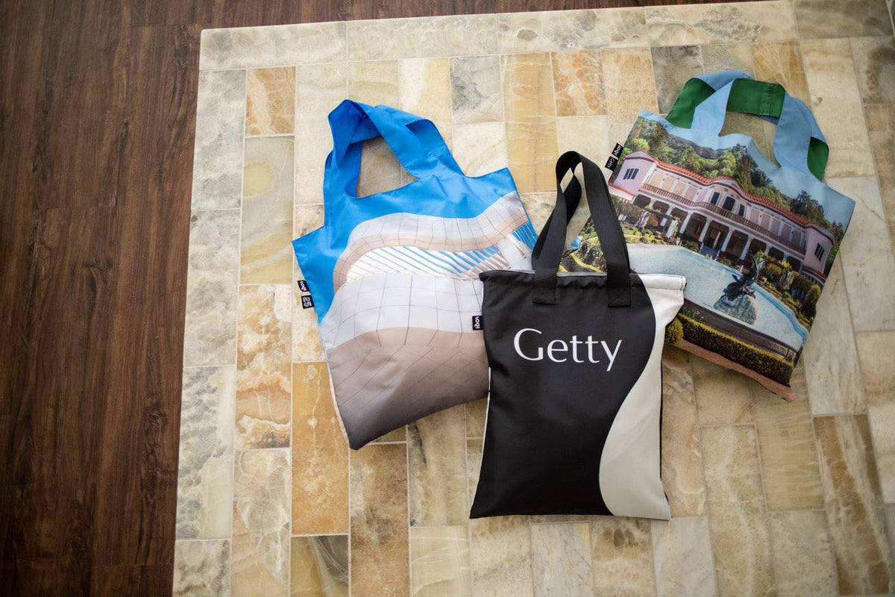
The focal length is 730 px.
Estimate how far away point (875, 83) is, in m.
1.468
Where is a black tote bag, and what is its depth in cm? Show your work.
Position in the image: (574, 374)
Endpoints: (567, 511), (588, 162)
Size in the image = √((588 − 567)² + (511 − 162)²) = 350 px
Real size ≈ 58.2 cm
Depth = focal length × real size / size in the image = 730 × 58.2 / 350 = 121.4 cm
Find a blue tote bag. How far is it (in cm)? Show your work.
Position in the image: (406, 272)
Endpoints: (397, 427), (413, 116)
Size in the image = √((413 − 397)² + (427 − 116)²) = 311 px
Real size ≈ 54.6 cm
Depth = focal length × real size / size in the image = 730 × 54.6 / 311 = 128.2 cm
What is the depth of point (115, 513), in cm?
134.7
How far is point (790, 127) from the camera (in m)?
1.382
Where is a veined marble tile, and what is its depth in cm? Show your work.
Position in the image: (205, 453)
Endpoints: (203, 537), (209, 367)
Size in the image = √((209 − 203)² + (537 − 367)²) = 170 px
Real size ≈ 31.4 cm
Depth = focal length × real size / size in the image = 730 × 31.4 / 170 = 134.8 cm
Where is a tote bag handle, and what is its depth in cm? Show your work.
Position in the image: (759, 103)
Endpoints: (684, 85), (828, 148)
Size in the image = √((828 − 684)² + (148 − 85)²) = 157 px
Real size ≈ 30.3 cm
Depth = focal length × real size / size in the image = 730 × 30.3 / 157 = 140.9 cm
